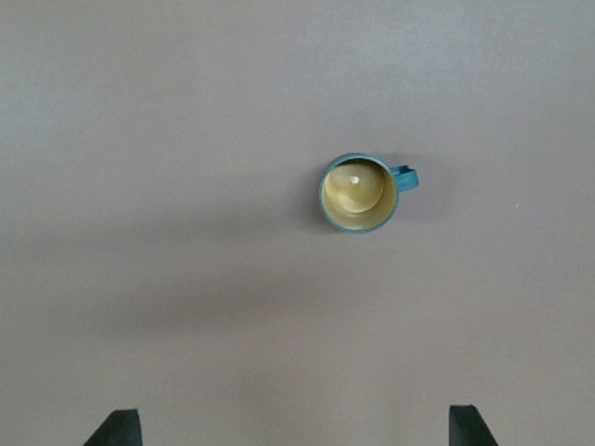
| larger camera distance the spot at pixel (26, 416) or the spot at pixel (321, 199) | The spot at pixel (26, 416) |
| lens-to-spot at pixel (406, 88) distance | 23.9 inches |
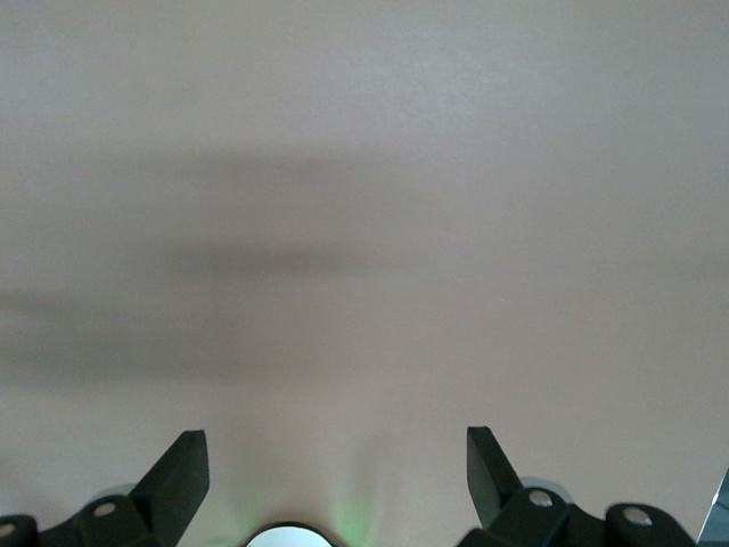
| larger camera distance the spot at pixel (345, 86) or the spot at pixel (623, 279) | The spot at pixel (623, 279) |
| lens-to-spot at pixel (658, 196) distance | 20.9 inches |
